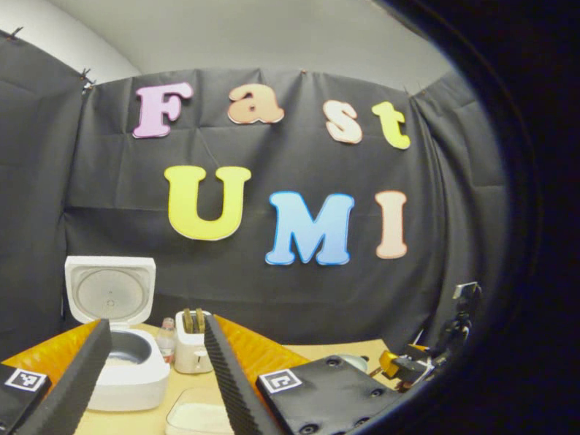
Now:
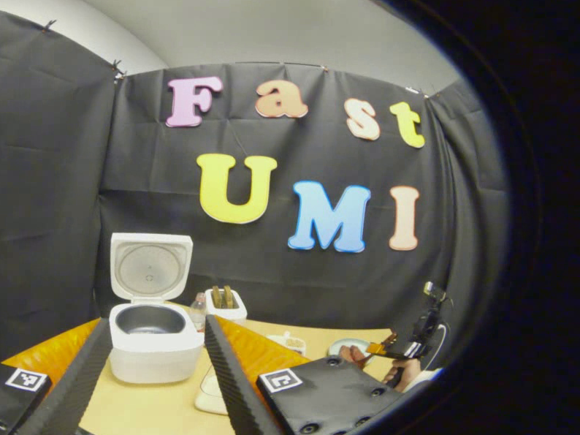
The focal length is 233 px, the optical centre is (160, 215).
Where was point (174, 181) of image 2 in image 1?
[140, 196]
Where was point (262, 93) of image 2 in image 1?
[235, 98]
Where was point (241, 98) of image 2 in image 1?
[212, 104]
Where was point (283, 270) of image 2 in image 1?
[262, 288]
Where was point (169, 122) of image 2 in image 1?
[136, 133]
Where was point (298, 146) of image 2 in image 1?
[274, 154]
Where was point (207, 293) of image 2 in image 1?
[178, 316]
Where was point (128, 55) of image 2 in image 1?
[98, 63]
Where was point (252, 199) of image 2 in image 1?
[225, 213]
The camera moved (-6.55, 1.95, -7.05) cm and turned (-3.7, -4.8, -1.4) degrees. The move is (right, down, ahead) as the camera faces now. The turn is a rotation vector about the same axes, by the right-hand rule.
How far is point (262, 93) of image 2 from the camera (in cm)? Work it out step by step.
In image 1: (235, 98)
Lens distortion: too large to triangulate
Estimated depth ~ 93.0 cm
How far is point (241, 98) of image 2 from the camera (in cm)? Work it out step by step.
In image 1: (212, 104)
Lens distortion: too large to triangulate
Estimated depth ~ 98.6 cm
